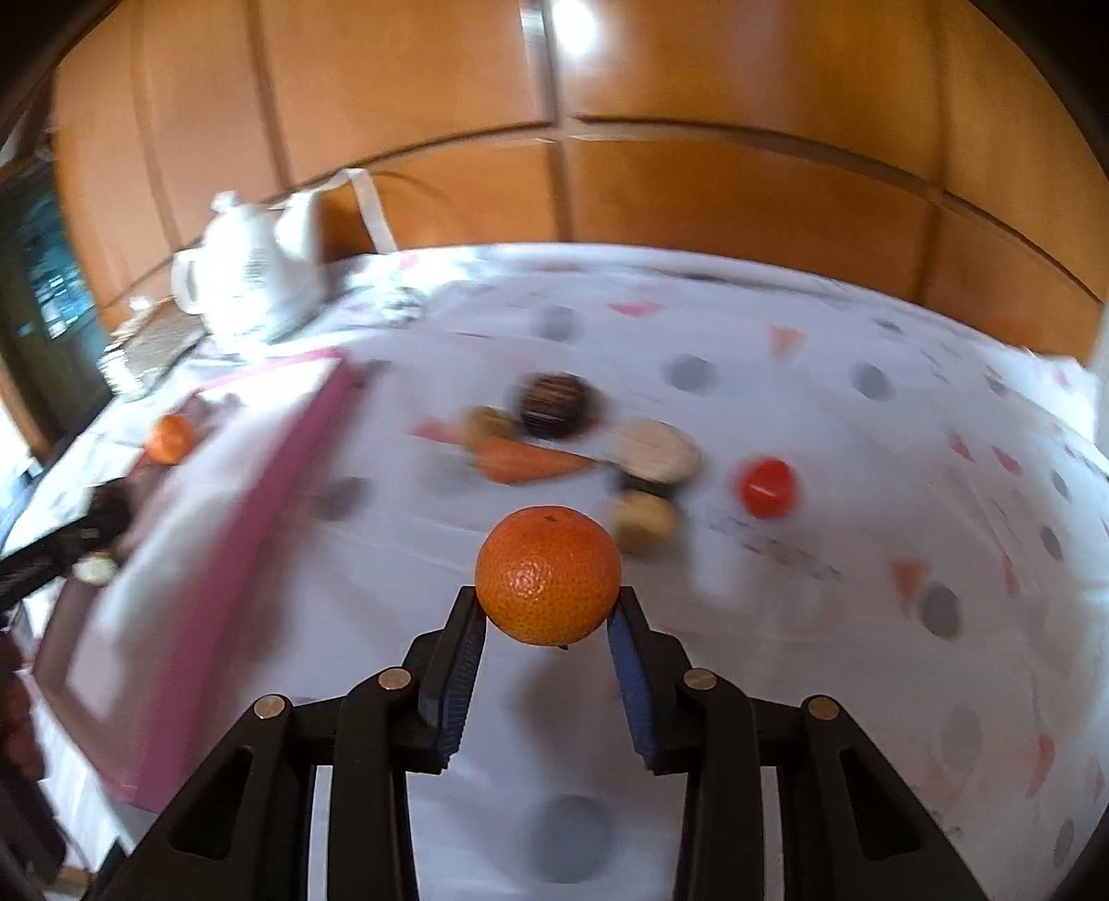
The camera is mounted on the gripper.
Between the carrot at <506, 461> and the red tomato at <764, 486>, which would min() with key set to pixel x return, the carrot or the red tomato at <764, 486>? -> the carrot
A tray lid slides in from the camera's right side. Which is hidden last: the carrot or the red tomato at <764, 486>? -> the carrot
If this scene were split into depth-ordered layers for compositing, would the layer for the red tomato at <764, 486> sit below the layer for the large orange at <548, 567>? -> yes
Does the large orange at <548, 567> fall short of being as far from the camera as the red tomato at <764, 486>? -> yes
